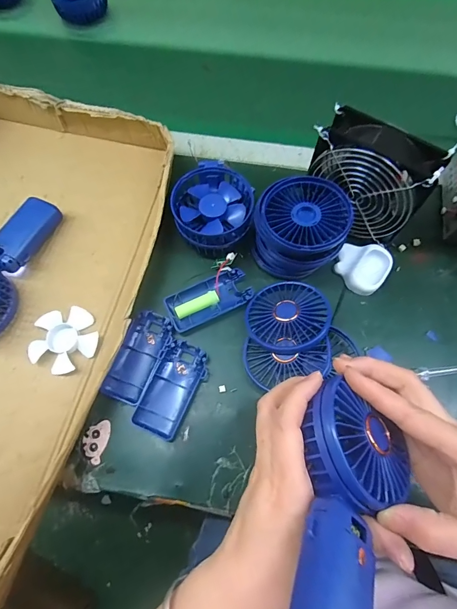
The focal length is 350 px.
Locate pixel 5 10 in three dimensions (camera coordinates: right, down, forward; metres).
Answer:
(-0.386, -0.507, 0.607)

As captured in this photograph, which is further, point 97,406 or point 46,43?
point 46,43

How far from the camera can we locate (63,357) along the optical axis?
364mm

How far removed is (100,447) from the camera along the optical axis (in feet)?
1.129

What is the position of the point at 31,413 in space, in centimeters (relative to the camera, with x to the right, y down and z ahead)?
(-19.6, 10.8, 35.0)

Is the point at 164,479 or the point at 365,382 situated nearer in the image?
the point at 365,382

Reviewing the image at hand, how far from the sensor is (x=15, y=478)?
0.328 metres

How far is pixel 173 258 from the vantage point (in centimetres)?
44.0

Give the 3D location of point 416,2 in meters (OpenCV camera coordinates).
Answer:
(0.318, -0.513, 0.596)

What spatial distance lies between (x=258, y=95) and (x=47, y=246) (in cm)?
36.9

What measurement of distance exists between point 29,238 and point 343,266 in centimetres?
35.8

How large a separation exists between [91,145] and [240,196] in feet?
0.759

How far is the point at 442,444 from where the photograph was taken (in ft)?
0.708

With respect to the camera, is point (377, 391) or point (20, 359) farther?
point (20, 359)

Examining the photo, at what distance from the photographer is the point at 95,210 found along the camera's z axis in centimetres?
44.0

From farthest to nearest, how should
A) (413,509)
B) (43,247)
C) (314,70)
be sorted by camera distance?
(314,70), (43,247), (413,509)

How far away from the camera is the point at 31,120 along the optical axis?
474mm

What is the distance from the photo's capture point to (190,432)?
0.348 metres

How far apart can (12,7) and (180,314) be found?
0.658m

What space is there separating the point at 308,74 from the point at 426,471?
0.533 meters

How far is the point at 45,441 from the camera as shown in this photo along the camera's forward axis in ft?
1.117

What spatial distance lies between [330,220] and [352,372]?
0.546ft

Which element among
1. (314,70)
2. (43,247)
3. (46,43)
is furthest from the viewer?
(46,43)
